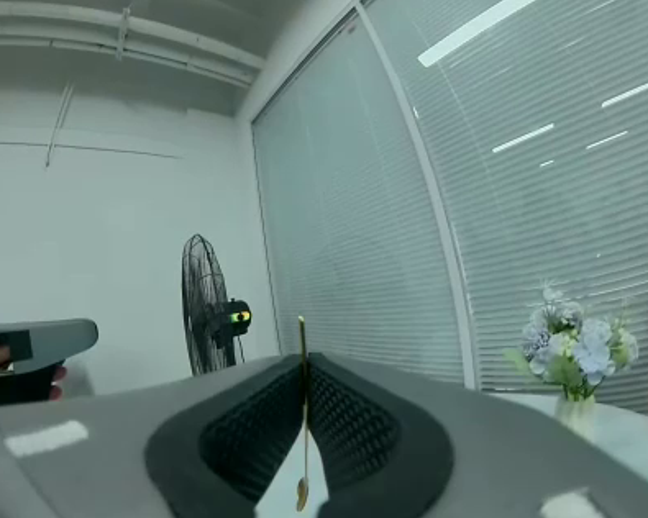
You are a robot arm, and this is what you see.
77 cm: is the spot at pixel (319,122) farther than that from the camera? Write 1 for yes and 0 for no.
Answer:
1
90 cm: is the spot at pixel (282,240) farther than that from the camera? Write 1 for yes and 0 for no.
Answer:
1
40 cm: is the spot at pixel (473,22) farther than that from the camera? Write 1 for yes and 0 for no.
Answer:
1
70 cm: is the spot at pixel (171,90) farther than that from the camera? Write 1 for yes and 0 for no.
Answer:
1
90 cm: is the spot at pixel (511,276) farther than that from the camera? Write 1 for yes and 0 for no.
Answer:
0
